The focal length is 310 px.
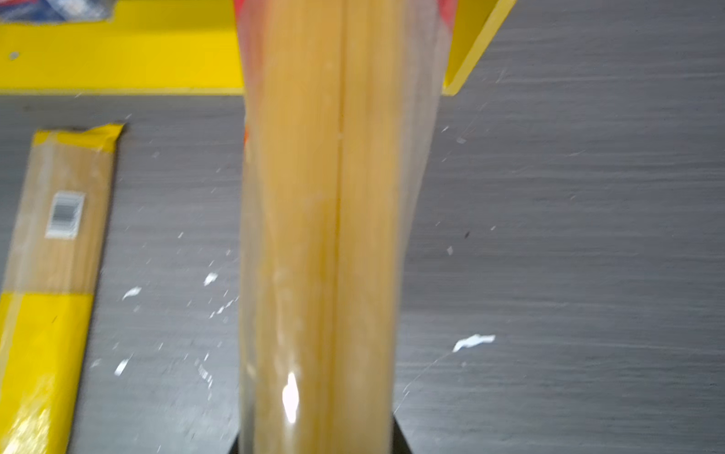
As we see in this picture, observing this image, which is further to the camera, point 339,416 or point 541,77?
point 541,77

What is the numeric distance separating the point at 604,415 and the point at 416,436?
14.6 centimetres

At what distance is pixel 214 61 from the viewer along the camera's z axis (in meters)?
0.29

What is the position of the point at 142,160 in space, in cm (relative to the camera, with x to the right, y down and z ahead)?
(-22.1, -6.2, 27.8)

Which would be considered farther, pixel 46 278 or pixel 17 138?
pixel 17 138

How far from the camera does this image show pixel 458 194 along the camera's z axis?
29.4 centimetres

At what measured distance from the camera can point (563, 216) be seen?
0.30m

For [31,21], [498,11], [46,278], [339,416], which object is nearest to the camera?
[339,416]

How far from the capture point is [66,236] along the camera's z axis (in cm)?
23.9

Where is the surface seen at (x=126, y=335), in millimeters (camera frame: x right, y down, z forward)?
(-214, 93, 255)

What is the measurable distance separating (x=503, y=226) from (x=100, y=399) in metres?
0.38

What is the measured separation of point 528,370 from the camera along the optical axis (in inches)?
10.91

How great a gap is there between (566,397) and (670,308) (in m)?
0.11

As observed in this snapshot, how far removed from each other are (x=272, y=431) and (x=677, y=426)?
358 millimetres

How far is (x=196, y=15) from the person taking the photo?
29.2cm

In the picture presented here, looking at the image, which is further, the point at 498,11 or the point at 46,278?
the point at 46,278

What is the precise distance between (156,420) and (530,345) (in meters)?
0.32

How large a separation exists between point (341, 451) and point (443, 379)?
0.25m

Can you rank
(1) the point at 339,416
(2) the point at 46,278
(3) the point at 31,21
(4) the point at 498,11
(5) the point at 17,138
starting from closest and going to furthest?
(1) the point at 339,416, (3) the point at 31,21, (4) the point at 498,11, (2) the point at 46,278, (5) the point at 17,138

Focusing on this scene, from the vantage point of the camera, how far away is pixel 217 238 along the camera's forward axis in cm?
27.2

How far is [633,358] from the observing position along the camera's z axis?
285mm

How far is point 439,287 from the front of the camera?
281 millimetres

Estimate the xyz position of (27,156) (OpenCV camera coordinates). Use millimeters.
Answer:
(-349, -68, 270)
